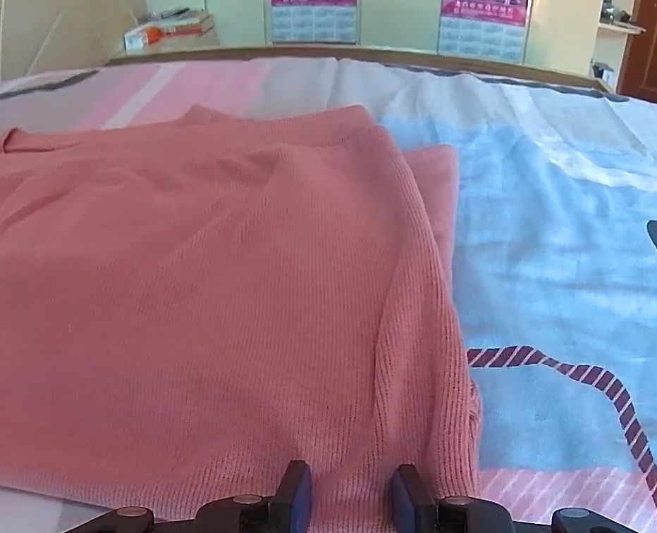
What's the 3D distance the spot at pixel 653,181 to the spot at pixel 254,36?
approx. 236.1 centimeters
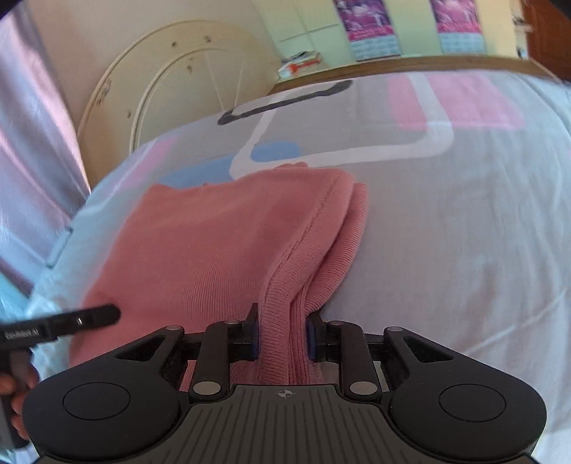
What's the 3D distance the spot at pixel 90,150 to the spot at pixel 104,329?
approx. 84.4 centimeters
